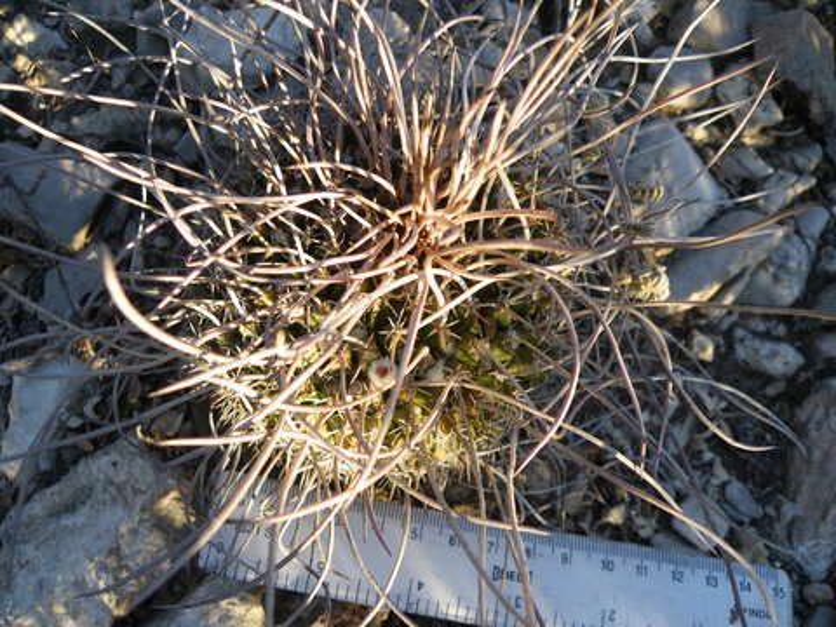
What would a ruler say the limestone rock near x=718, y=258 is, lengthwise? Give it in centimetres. 3.7 cm
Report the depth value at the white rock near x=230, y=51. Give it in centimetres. 32.7 cm
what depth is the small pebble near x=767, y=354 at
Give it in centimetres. 34.5 cm
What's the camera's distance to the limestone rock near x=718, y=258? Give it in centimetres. 34.5 cm
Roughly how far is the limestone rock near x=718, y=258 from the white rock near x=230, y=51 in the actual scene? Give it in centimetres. 16.0 cm
